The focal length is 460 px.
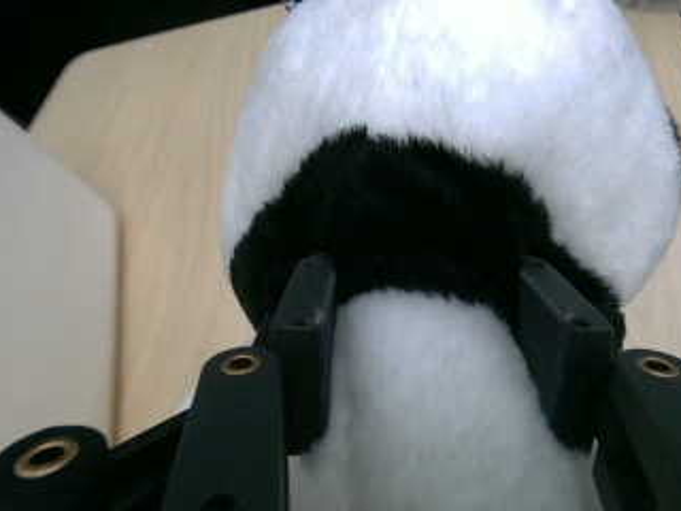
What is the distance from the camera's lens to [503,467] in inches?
2.68

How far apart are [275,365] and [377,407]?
0.018 metres

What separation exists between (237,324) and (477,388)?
0.781 ft

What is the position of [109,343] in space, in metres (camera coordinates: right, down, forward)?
(-0.143, 0.055, 0.300)

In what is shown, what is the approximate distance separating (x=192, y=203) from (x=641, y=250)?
1.072 ft

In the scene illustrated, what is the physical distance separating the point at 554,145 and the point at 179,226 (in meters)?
0.318

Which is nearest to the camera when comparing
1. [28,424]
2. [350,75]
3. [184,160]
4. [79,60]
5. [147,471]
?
[147,471]

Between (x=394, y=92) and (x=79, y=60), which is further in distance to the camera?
(x=79, y=60)

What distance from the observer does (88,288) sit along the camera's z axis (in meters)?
0.303

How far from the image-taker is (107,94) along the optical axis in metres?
0.495

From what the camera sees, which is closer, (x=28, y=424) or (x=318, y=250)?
(x=318, y=250)

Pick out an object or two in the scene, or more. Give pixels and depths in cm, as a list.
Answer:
- panda plush (450, 128): 8.1 cm

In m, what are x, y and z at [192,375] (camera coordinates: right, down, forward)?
(-0.088, 0.073, 0.286)

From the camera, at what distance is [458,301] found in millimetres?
83

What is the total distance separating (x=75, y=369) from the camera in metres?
0.267

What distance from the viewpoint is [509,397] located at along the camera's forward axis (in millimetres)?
73

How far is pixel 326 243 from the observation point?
9.3 centimetres

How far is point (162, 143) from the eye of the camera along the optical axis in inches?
16.49
